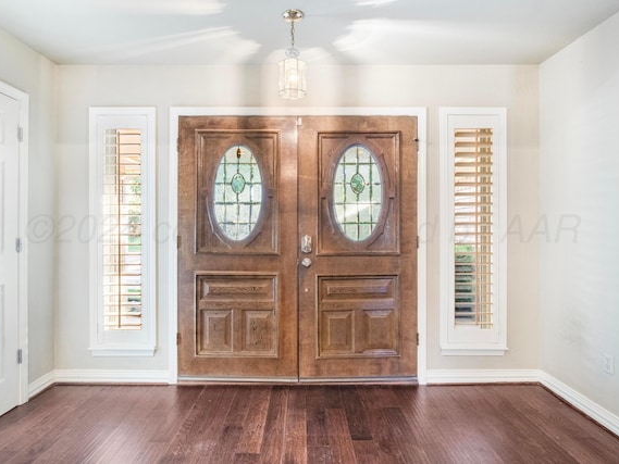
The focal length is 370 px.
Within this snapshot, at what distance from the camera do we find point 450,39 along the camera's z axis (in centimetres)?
264

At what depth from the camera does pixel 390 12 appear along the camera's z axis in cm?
228

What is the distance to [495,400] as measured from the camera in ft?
9.05

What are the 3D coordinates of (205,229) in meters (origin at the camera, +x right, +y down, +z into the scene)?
(-0.85, -0.02, 2.98)

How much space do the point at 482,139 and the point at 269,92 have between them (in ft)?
5.83

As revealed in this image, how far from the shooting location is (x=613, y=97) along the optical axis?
240cm

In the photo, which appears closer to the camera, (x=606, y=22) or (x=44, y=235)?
(x=606, y=22)

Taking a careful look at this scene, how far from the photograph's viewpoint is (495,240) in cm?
303

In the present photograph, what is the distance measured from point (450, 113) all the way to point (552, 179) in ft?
3.07

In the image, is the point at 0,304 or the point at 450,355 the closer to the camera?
the point at 0,304

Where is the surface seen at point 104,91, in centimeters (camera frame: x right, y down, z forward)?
(-168, -115, 301)

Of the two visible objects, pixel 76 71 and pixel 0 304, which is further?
pixel 76 71

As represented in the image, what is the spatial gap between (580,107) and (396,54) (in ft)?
4.44

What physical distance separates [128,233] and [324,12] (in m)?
2.18

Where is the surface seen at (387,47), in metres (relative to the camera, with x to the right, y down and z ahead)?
(0.57, -1.35, 2.73)

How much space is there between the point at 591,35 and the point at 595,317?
1913 millimetres

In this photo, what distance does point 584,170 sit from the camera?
263 centimetres

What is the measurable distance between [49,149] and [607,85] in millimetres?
4040

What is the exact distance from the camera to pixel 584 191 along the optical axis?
2632 mm

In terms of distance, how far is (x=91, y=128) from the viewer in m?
2.98

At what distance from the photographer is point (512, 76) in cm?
306
